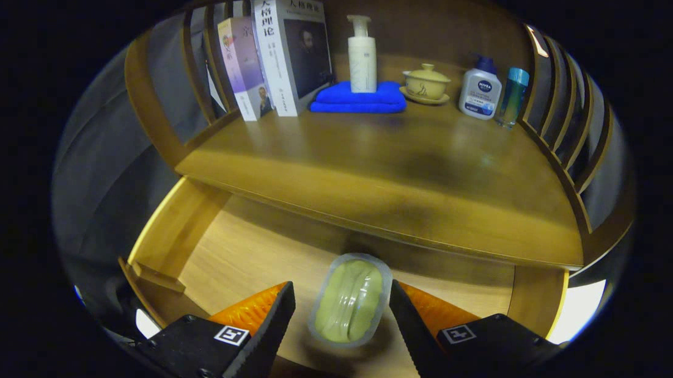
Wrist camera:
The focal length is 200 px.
* **distance camera to the drawer at (236, 248):** 24.9 cm
* **distance camera to the yellow lidded cup at (426, 82):** 24.9 cm
* **distance camera to the folded blue cloth at (359, 99):** 26.1 cm
* **distance camera to the white lotion bottle at (480, 93):** 21.6 cm
* **distance camera to the countertop at (377, 163):** 18.3 cm
